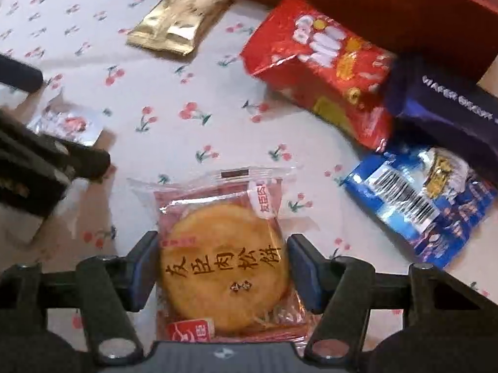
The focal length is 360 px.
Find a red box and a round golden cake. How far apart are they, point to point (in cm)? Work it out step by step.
Red box: at (399, 8), depth ≈ 19.1 cm
Round golden cake: at (223, 259), depth ≈ 12.8 cm
Gap across the image ≈ 16.8 cm
Depth gap = 19.1 - 12.8 = 6.3 cm
Total distance = √(gap across the image² + depth gap²) = √(16.8² + 6.3²) = 17.9 cm
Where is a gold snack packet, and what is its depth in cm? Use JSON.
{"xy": [177, 24], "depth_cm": 23.8}
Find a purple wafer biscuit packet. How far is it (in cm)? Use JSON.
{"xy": [467, 120], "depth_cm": 16.6}
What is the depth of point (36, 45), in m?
0.26
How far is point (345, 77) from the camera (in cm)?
18.9
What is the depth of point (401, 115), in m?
0.17
